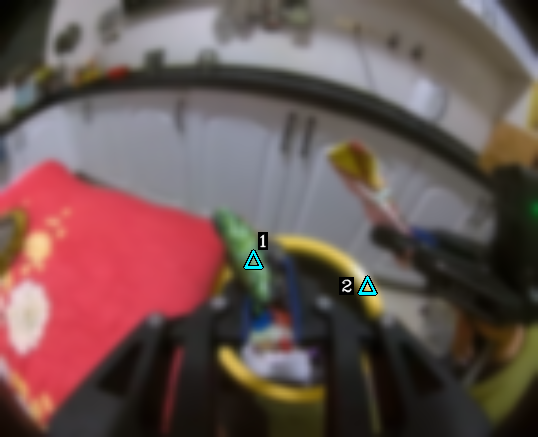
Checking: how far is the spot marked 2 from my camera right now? About 30.9 cm.
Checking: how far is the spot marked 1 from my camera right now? About 8.1 cm.
